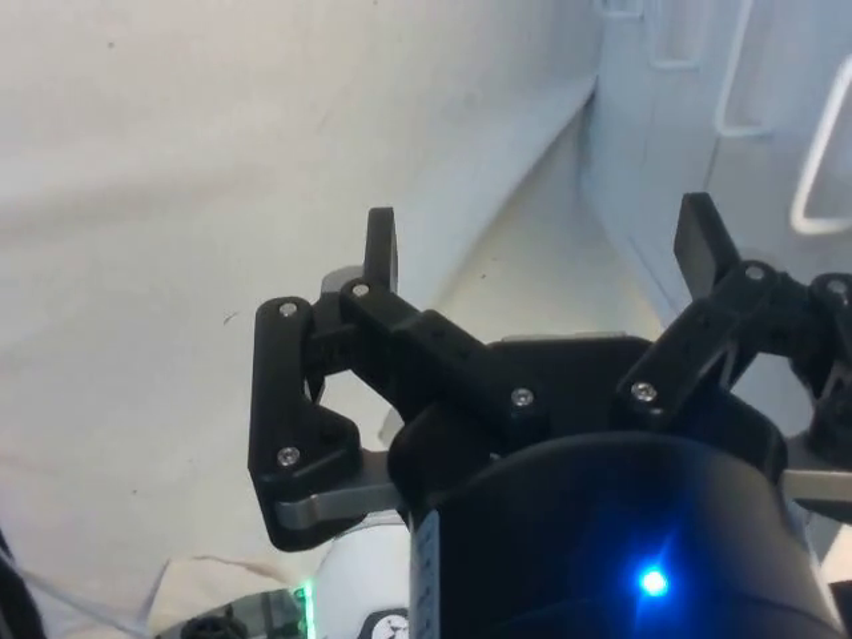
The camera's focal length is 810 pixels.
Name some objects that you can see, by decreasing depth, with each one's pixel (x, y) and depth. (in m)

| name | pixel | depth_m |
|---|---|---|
| beige cloth | [189, 587] | 0.831 |
| white round object | [364, 573] | 0.772 |
| white drawer cabinet | [726, 99] | 0.378 |

